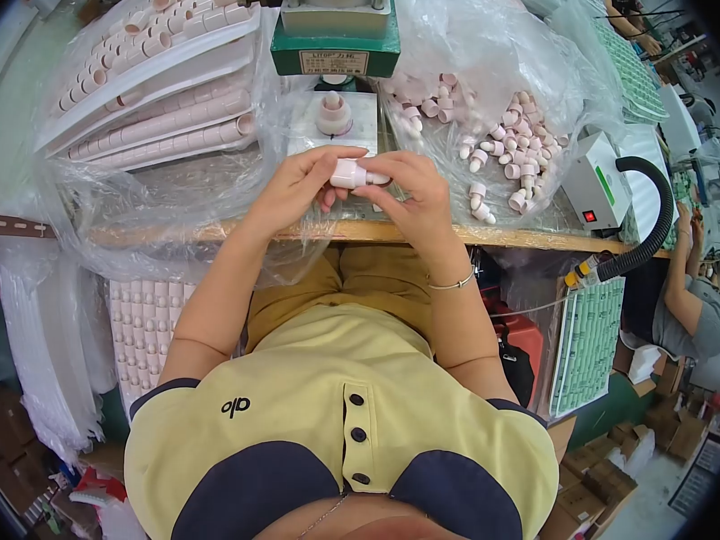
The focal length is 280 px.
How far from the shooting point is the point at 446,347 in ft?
1.135

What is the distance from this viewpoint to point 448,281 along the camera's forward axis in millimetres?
302

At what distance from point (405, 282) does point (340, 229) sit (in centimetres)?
16.1

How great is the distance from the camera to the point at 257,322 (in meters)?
0.468

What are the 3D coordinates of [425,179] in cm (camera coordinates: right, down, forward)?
(6.2, -8.4, 24.4)

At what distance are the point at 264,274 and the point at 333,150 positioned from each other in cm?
24.4

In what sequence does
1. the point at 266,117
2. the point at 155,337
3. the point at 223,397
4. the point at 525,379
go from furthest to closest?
the point at 525,379
the point at 155,337
the point at 266,117
the point at 223,397

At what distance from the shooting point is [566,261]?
27.37 inches

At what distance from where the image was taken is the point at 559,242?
0.417 meters

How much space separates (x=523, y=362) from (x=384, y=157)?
2.076 feet

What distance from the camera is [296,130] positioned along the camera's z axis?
1.107 feet

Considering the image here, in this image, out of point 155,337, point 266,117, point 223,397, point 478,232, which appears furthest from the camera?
point 155,337

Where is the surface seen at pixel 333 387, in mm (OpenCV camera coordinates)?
(-22, 101, 223)

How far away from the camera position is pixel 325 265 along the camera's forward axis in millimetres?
489

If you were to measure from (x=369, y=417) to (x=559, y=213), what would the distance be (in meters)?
0.509

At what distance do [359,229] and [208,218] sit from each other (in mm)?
216

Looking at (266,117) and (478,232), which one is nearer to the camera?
(266,117)

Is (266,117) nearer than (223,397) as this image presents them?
No

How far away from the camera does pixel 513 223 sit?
1.336ft

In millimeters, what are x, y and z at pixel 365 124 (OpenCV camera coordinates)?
(9, -201, 345)

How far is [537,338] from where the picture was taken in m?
0.650

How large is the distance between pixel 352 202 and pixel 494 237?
22.9 centimetres
